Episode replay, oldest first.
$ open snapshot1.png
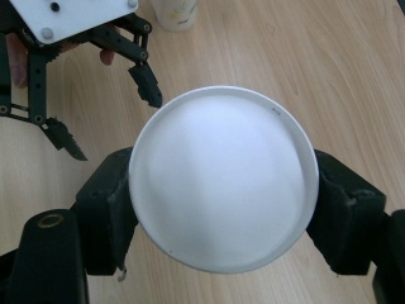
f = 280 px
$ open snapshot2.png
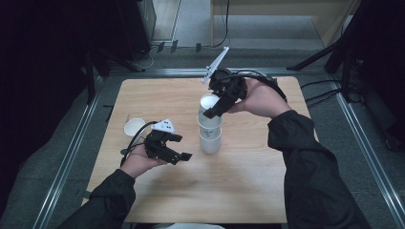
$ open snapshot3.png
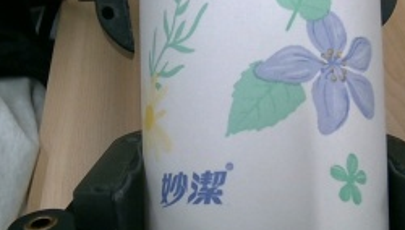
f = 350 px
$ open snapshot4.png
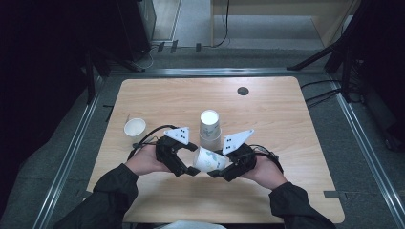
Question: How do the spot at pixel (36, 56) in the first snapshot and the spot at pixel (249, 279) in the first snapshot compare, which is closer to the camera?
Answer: The spot at pixel (36, 56) in the first snapshot

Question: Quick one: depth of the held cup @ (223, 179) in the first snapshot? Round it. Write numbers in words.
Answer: Three inches

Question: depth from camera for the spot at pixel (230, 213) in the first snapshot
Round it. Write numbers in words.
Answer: Three inches

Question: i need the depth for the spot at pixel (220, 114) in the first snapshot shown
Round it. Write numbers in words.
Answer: Three inches

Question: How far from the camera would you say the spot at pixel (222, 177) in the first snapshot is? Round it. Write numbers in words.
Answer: Three inches

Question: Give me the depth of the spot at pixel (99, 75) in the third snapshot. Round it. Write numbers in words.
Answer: Eleven inches

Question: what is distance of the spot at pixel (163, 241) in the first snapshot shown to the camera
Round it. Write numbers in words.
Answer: Three inches

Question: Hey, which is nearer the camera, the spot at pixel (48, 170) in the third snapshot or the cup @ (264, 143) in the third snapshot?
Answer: The cup @ (264, 143) in the third snapshot

